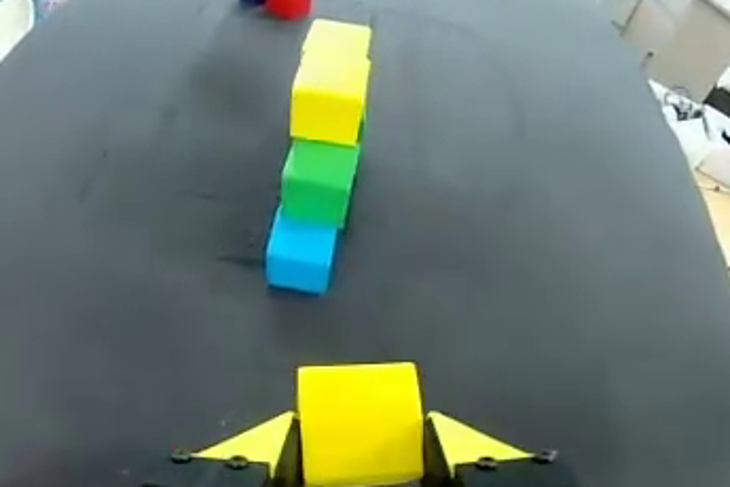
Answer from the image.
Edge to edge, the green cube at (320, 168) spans 3.1 cm.
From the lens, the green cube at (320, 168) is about 19.2 cm away.
